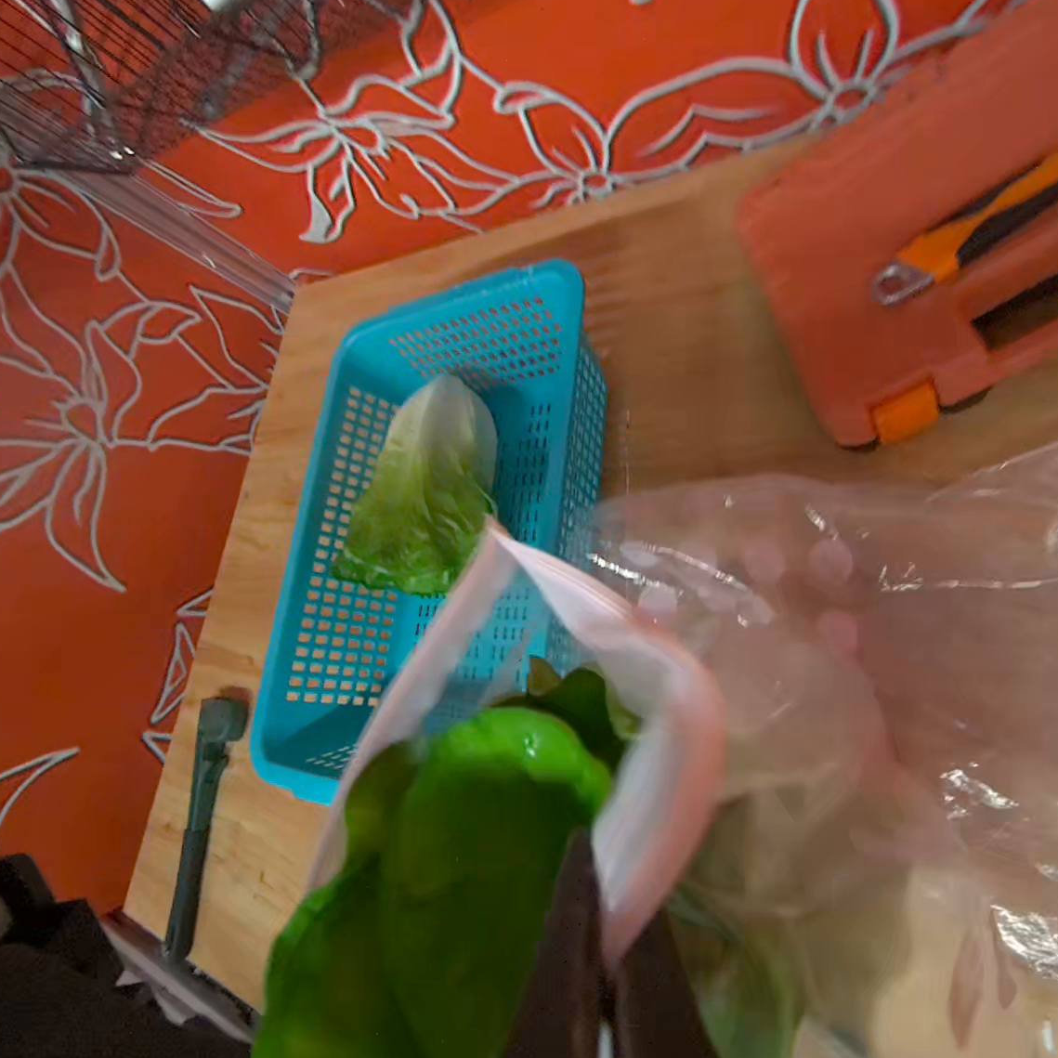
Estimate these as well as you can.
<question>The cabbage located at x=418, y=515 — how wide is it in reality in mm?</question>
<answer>About 100 millimetres.</answer>
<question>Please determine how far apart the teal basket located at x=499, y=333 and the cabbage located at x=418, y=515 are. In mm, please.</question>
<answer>About 152 millimetres.</answer>
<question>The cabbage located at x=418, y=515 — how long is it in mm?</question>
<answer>About 165 millimetres.</answer>
